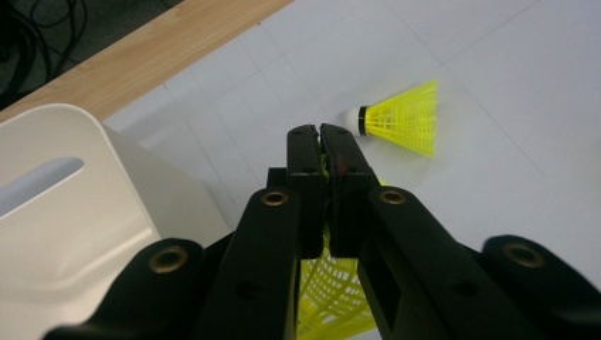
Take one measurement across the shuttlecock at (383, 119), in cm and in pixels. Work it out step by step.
Physical span ≈ 7.5 cm
Endpoints: (345, 119), (435, 119)
Span in pixels = 435 - 345 = 90 px
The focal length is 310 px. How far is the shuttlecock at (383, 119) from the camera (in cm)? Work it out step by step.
Depth = focal length · physical span / span in pixels = 310 · 7.5 / 90 = 25.8 cm
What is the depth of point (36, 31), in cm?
119.9
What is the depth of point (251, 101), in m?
0.31
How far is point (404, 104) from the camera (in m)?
0.24
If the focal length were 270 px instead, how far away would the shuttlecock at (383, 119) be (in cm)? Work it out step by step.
Depth = focal length · physical span / span in pixels = 270 · 7.5 / 90 = 22.5 cm
